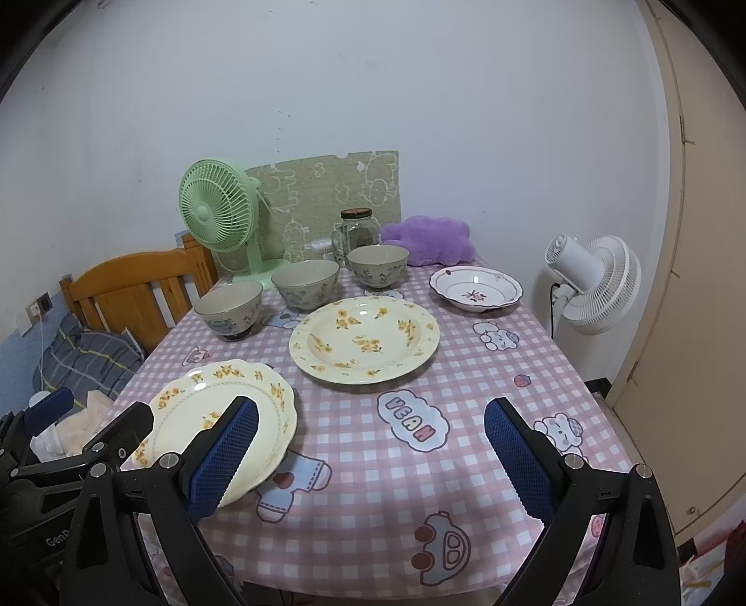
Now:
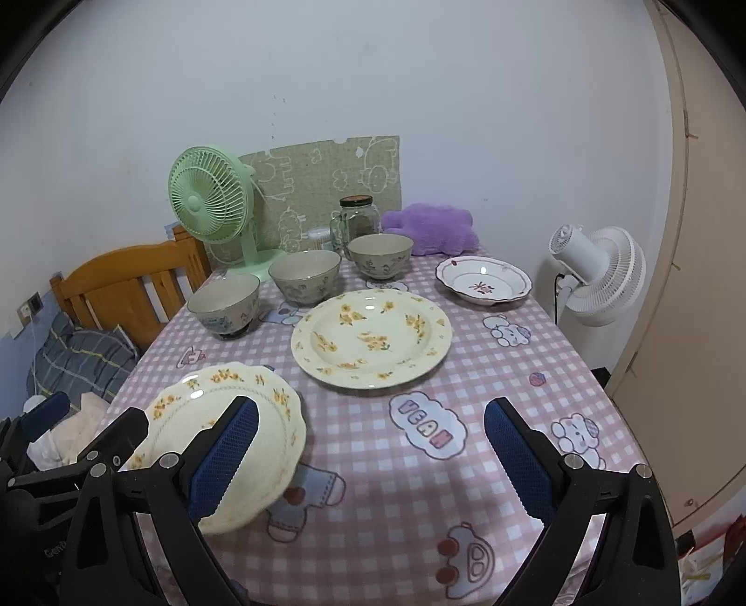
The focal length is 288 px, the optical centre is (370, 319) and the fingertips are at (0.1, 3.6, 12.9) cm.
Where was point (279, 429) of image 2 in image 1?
[274, 420]
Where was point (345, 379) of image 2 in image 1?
[337, 375]
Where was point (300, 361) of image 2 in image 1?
[297, 360]
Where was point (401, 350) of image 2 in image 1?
[391, 352]
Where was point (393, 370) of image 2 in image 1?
[381, 368]
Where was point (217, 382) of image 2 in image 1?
[220, 377]
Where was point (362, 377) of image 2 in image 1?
[353, 374]
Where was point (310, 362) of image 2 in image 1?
[306, 360]
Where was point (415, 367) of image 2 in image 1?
[402, 365]
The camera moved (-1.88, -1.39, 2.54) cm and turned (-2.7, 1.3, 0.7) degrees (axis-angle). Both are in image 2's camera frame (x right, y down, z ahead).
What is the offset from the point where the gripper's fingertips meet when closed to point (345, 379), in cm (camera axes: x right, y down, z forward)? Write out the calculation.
Match in image 1: (337, 375)
Lens distortion: small
With the camera's turn undone = (337, 375) rotated by (2.7, -1.3, -0.7) degrees = (331, 362)
Shift in y = 362 - 379 = -17 px
Pixels from centre = 362 - 319 = 43 px
Depth = (focal length * move down - pixels from centre * move ahead) / shift = (288 * (-1.39) - 43 * 2.54) / (-17) = (-400.32 - 109.22) / (-17) = -509.54 / (-17) = 30.0 cm
Right of the camera = (x - centre x) * depth / focal length = (345 - 370) * 30.0 / 288 = -2.6 cm
Down from the camera = (y - centre y) * depth / focal length = (379 - 319) * 30.0 / 288 = 6.2 cm
Offset = (right, down, depth) - fingertips = (-2.6, 6.2, 30.0) - (0.1, 3.6, 12.9) = (-2.7, 2.6, 17.1) cm
Is that point where the fingertips would close? no
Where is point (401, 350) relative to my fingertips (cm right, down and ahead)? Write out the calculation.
Match in image 1: (391, 352)
Lens distortion: small
With the camera's turn undone = (391, 352) rotated by (2.7, -1.3, -0.7) degrees = (385, 338)
Shift in x = 385 - 401 = -16 px
Pixels from centre = 385 - 370 = 15 px
Depth = (focal length * move right - pixels from centre * move ahead) / shift = (288 * (-1.88) - 15 * 2.54) / (-16) = (-541.44 - 38.1) / (-16) = -579.54 / (-16) = 36.2 cm
Right of the camera = (x - centre x) * depth / focal length = (401 - 370) * 36.2 / 288 = 3.9 cm
Down from the camera = (y - centre y) * depth / focal length = (350 - 319) * 36.2 / 288 = 3.9 cm
Offset = (right, down, depth) - fingertips = (3.9, 3.9, 36.2) - (0.1, 3.6, 12.9) = (3.8, 0.3, 23.3) cm
Is that point where the fingertips would close? no
